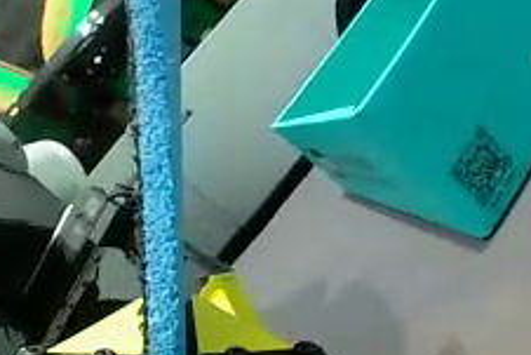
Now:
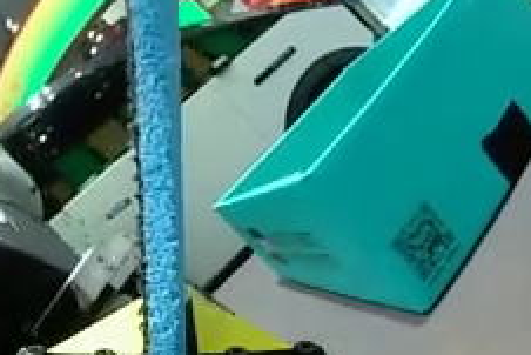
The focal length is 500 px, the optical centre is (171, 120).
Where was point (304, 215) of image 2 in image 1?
[360, 144]
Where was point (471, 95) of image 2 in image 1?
[519, 8]
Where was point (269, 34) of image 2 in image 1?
out of view
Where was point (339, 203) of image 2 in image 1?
[393, 136]
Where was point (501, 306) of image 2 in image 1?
out of view
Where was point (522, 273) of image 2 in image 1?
out of view
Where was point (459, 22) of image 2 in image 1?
out of view
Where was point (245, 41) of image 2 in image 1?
out of view
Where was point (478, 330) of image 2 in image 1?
out of view
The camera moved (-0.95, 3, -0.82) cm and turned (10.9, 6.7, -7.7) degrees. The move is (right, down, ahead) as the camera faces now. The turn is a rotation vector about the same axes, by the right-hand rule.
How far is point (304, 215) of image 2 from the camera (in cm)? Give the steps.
Match in image 1: (360, 144)
Lens distortion: too large to triangulate
Estimated depth ≈ 36.3 cm
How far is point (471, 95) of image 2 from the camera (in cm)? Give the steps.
Match in image 1: (519, 8)
Lens distortion: too large to triangulate
Estimated depth ≈ 33.6 cm
